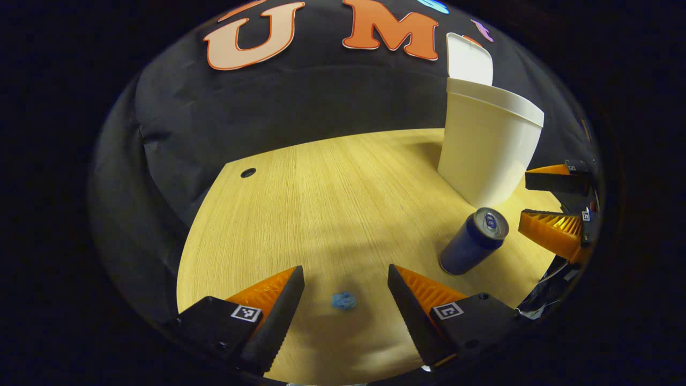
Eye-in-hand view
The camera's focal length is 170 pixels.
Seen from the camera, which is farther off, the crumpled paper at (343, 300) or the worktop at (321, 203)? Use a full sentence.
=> Between the crumpled paper at (343, 300) and the worktop at (321, 203), the more distant from the lens is the worktop.
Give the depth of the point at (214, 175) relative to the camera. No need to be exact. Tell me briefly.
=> The point at (214, 175) sits 478 mm from the camera.
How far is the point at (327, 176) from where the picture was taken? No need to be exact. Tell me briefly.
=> The point at (327, 176) is at a depth of 374 mm.
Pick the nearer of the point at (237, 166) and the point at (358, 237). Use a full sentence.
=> The point at (237, 166) and the point at (358, 237) differ in depth, and the closer of them is the point at (358, 237).
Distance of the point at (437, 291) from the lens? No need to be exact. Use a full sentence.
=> Relative to the camera, the point at (437, 291) sits at a depth of 88 mm.
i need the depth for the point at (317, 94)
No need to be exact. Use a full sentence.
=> The range from the camera to the point at (317, 94) is 399 mm.
